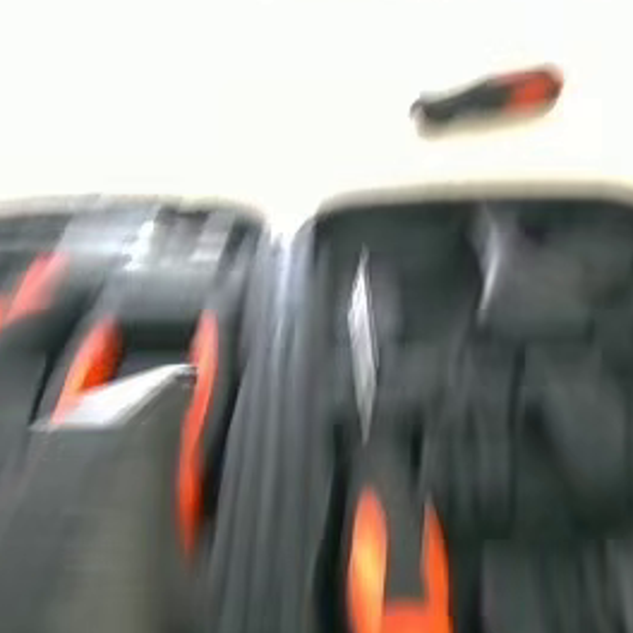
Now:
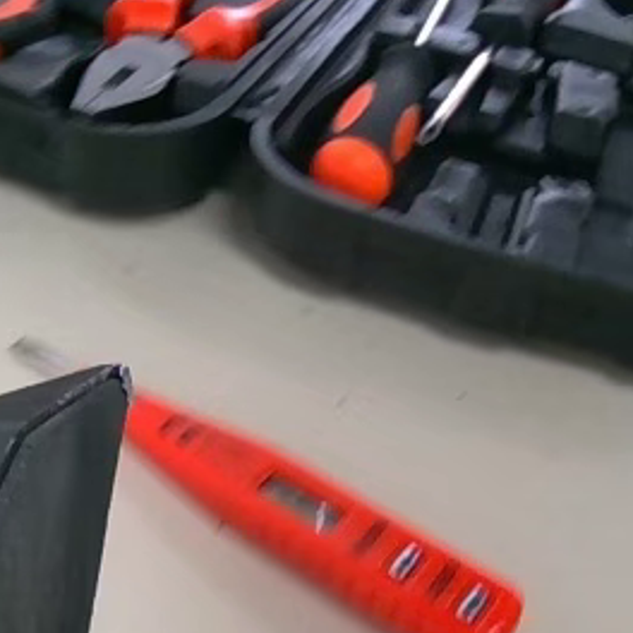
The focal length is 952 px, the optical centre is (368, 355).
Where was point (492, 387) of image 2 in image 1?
out of view
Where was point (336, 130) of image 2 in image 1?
[363, 622]
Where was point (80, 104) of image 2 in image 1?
out of view
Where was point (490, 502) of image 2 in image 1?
out of view
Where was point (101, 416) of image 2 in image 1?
on the gripper
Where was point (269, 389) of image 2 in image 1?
out of view
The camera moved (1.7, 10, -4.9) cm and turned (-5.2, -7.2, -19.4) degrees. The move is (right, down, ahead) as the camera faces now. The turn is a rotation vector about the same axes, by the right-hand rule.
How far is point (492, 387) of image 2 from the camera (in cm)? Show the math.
Match in image 1: out of view, so can't triangulate
Depth ≈ 22.6 cm
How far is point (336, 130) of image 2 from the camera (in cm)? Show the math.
Match in image 1: (363, 622)
Lens distortion: small
Without the rotation = (363, 622) rotated by (5.2, 7.2, 19.4) degrees = (407, 536)
Disparity in y = 536 − 130 = 406 px
Pixels from centre = 536 − 355 = 181 px
Depth = (focal length × move down − pixels from centre × move ahead) ÷ disparity = (952 × 10 − 181 × (-4.9)) ÷ 406 = (9520 − (-886.9)) ÷ 406 = 10406.9 ÷ 406 = 25.6 cm
